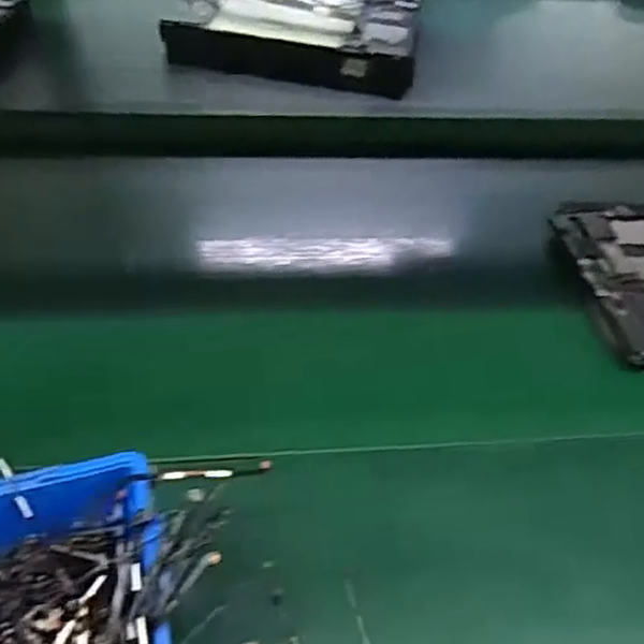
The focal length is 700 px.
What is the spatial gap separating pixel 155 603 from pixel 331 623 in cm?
9.7

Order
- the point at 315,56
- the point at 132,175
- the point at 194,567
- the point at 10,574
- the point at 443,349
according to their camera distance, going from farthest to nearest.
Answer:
the point at 132,175, the point at 315,56, the point at 443,349, the point at 10,574, the point at 194,567

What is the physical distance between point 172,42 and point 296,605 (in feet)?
1.766

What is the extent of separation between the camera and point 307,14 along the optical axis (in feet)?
2.257

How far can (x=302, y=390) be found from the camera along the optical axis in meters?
0.521

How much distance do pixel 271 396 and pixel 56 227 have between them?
42.7cm

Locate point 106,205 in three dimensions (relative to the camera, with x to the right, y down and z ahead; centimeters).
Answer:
(-25.7, -14.0, 87.4)

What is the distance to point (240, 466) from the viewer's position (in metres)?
0.329

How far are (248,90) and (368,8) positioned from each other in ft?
0.482

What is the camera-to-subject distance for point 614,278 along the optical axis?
48.0 centimetres

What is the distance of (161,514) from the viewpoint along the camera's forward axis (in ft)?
0.981

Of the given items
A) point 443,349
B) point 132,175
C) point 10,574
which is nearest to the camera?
point 10,574

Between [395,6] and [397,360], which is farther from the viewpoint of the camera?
[395,6]

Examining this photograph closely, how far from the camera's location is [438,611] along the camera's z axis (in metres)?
0.335

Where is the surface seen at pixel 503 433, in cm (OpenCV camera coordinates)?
(13.7, 8.4, 51.6)

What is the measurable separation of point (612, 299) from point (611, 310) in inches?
0.41

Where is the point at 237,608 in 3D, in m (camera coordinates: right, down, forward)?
(-0.039, 0.134, 0.332)

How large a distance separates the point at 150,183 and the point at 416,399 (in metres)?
0.532

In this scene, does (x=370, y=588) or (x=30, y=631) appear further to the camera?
(x=370, y=588)

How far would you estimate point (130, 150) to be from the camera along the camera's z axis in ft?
2.824

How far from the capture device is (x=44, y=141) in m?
0.803

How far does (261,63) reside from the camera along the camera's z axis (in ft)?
2.280
